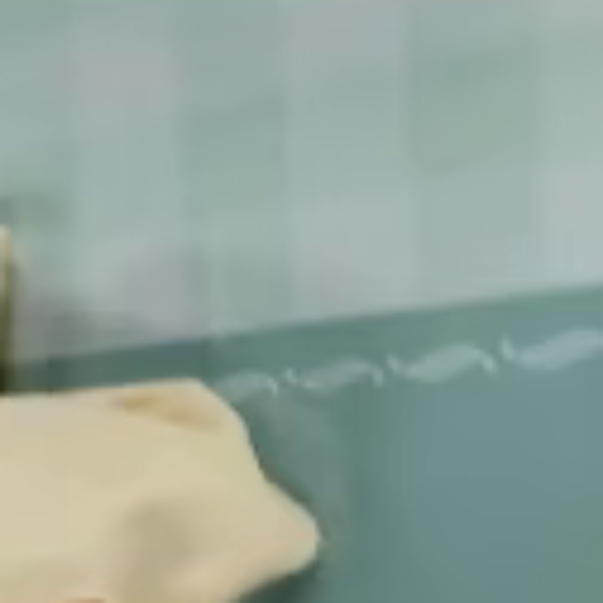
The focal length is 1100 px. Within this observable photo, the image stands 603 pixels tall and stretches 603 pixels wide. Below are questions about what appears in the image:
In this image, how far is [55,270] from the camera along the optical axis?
41.0 centimetres

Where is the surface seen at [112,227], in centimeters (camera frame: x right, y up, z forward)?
(-6.9, 2.7, 40.2)

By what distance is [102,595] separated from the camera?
1.097 feet

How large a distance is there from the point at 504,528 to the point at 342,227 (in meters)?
0.11

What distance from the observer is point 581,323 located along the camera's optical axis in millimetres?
335

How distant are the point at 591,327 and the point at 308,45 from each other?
0.13 m

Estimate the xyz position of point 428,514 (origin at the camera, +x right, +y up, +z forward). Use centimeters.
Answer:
(4.0, -6.8, 34.7)

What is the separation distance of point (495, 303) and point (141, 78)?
15.2 centimetres

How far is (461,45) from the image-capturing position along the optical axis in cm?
35.7

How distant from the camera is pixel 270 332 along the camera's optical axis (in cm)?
37.3

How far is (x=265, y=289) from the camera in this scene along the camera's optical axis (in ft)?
1.23

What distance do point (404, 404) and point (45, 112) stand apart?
6.96 inches

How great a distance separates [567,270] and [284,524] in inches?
4.55

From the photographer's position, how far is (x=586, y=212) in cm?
33.9

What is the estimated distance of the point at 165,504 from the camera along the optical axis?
338 mm

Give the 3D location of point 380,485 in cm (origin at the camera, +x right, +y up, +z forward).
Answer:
(2.6, -6.0, 35.4)

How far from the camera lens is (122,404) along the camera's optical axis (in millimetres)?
360

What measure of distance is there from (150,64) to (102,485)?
154 millimetres
